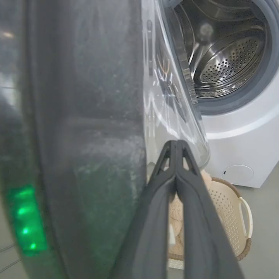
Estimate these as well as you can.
- The point at x=233, y=39 — depth? A rough figure will do.
- 659 mm.
- Report the depth value at the point at x=222, y=24. A rough figure will do.
- Approximately 647 mm.
- distance from camera to the point at x=259, y=11? A rough figure will do.
- About 357 mm.
